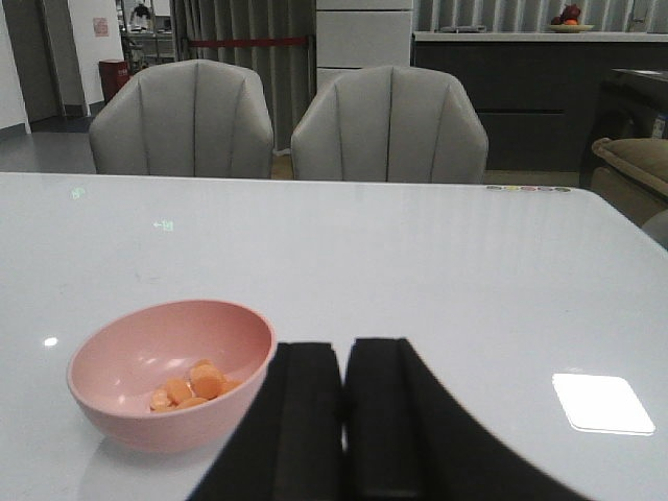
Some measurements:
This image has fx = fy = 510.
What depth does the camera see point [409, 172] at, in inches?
52.0 in

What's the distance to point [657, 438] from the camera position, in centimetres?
35.6 cm

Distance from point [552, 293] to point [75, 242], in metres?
0.578 m

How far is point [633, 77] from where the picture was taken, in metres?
1.820 m

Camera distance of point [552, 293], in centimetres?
54.6 cm

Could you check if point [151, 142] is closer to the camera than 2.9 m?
Yes

